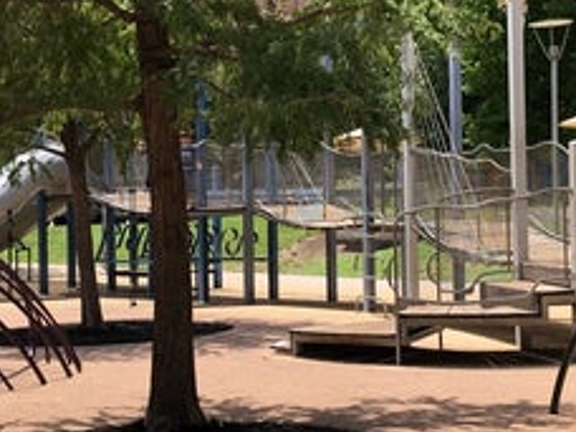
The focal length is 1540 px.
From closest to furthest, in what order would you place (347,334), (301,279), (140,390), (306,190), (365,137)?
(365,137), (140,390), (347,334), (306,190), (301,279)

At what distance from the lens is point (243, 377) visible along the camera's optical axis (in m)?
13.0

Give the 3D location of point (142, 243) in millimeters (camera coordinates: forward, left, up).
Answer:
(29931, 2809, -537)

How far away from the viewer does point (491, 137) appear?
39.9 meters

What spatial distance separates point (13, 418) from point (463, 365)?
15.5 ft

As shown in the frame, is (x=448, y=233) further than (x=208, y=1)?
Yes

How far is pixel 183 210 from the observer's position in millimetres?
9343

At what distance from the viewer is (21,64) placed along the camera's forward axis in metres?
9.94

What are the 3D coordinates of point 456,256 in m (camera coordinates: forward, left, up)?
(15.02, -1.65, -0.40)

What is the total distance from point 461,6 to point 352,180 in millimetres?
10041

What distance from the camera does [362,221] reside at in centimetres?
1945

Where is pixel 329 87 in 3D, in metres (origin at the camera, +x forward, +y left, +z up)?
(8.12, -0.22, 0.68)

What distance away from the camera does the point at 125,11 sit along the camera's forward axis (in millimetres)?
9362

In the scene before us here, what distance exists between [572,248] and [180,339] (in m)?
5.77

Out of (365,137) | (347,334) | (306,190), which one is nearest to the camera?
(365,137)

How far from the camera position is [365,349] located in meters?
15.1

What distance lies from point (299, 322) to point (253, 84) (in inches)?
428

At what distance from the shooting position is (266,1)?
10033 millimetres

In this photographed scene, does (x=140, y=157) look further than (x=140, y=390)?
Yes

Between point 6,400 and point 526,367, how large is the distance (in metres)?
4.69

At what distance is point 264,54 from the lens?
27.2 feet

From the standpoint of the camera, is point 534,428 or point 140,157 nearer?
point 534,428

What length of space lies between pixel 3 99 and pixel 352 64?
96.8 inches
